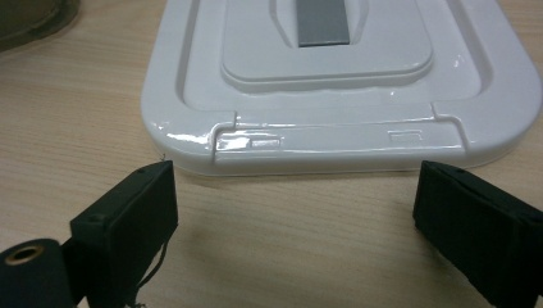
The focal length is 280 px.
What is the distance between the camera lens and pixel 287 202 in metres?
0.108

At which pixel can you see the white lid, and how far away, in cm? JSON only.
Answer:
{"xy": [333, 84], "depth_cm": 12.2}

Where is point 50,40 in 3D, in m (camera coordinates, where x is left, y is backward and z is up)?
(0.137, -0.172, 0.071)

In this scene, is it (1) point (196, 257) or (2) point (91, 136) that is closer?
(1) point (196, 257)

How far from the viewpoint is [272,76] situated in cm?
12.4

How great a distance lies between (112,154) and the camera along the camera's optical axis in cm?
12.7

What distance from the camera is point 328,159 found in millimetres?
105

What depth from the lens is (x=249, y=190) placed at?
111 mm

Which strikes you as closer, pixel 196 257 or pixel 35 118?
pixel 196 257

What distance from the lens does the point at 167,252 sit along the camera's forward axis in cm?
10.2

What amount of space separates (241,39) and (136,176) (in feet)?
0.302

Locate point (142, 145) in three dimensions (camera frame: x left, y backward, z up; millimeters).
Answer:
(59, -128, 4)

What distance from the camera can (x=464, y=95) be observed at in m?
0.117

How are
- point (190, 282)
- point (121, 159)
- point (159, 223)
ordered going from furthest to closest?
point (121, 159) → point (190, 282) → point (159, 223)

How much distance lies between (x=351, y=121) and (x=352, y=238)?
4.5cm

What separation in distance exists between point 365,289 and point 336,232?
0.020 metres

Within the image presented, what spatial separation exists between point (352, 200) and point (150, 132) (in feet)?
0.282

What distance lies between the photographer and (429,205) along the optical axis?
8.0 centimetres
